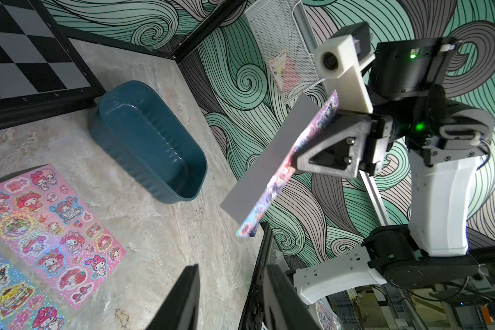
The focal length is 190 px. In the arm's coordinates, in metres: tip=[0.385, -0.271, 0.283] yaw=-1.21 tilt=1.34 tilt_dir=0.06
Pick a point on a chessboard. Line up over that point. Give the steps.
Chessboard: pixel (15, 51)
Spot straight below the gripper: (49, 312)
Offset right in the image ≈ -0.189 m
Offset up in the image ≈ 0.253 m
Image right, in the arm's axes = (cos(yaw), sin(yaw)) = (cos(-1.21), sin(-1.21)) = (0.353, -0.936)
Image up, in the arm's axes = (-sin(yaw), cos(yaw)) = (0.936, 0.353)
Move = offset right * image right + offset up * image up = -0.189 * (0.353, -0.936) + 0.253 * (0.936, 0.353) = (0.170, 0.266) m
Goal = tip + move = (0.385, -0.271) + (0.170, 0.266) = (0.555, -0.005) m
Length of the move = sqrt(0.170^2 + 0.266^2) = 0.316 m
Lined up before moving (within 0.02 m)? 0.316 >= 0.02, so no
